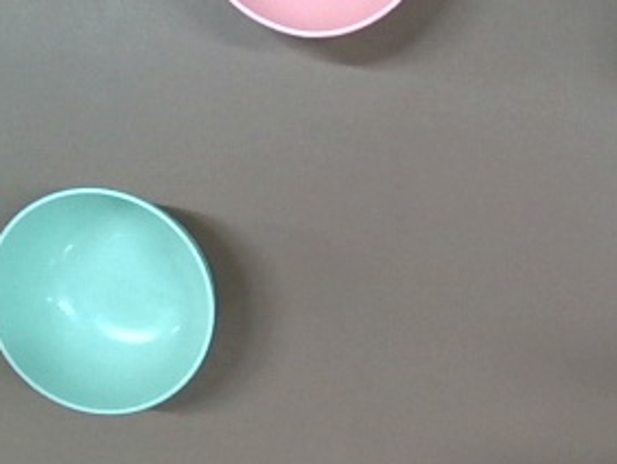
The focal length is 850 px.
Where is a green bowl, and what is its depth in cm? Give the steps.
Pixel: (97, 283)
Edges: (99, 189), (99, 412)
Size in pixels = 412 − 189 = 223 px
Physical size ≈ 13.6 cm
Distance = focal length × physical size / size in pixels = 850 × 13.6 / 223 = 51.8 cm
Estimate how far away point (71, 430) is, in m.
0.570
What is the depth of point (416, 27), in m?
0.506
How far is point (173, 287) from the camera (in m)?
0.541
